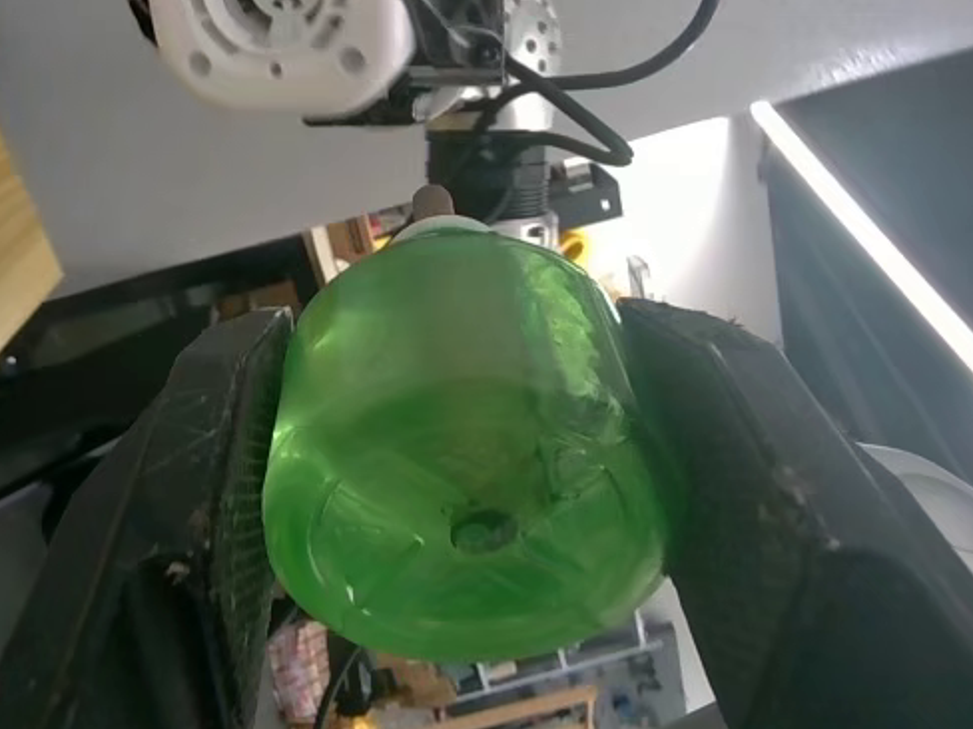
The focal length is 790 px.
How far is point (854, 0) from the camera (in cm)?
79.2
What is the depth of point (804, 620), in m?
0.061
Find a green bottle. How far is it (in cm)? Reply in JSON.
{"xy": [461, 500], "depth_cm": 8.3}
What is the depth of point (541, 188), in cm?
33.7
